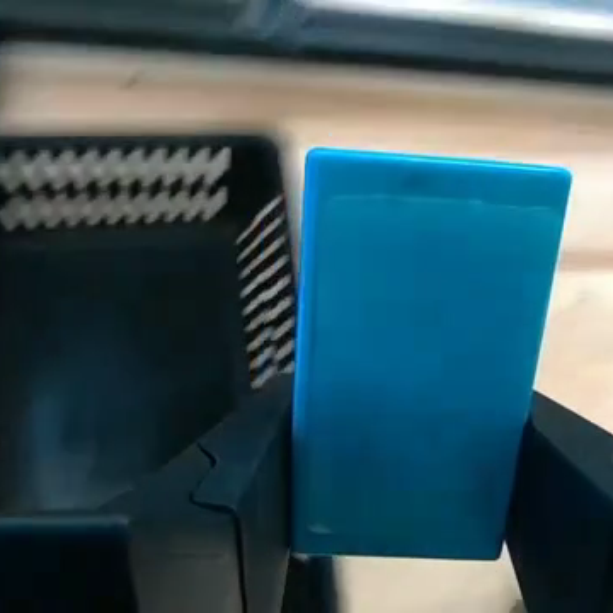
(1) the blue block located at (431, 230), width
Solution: approximately 1.3 inches
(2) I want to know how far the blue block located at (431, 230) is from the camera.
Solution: approximately 2.8 inches
